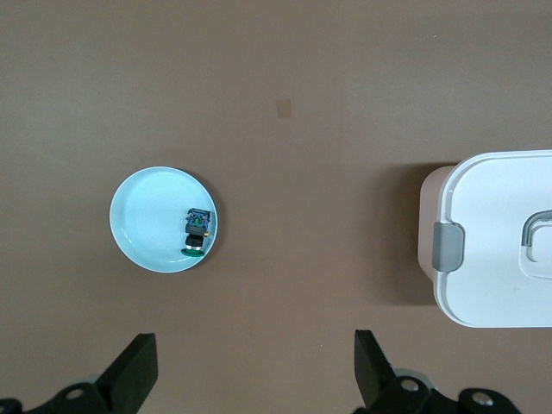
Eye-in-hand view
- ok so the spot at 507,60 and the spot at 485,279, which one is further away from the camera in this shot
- The spot at 507,60
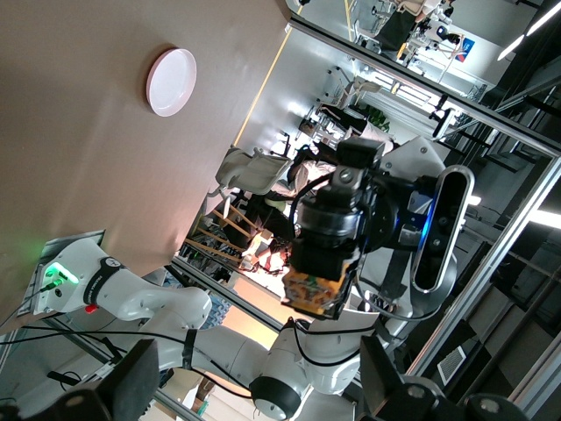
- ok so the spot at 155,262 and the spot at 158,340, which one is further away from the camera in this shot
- The spot at 155,262
